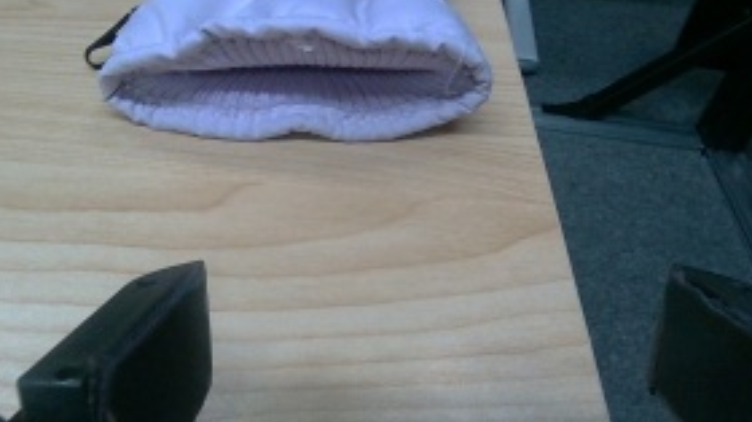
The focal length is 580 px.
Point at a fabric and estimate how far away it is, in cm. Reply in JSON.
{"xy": [283, 41], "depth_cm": 16.4}
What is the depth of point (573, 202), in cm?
109.0
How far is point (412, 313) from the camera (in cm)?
14.3
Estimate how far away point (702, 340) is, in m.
0.08
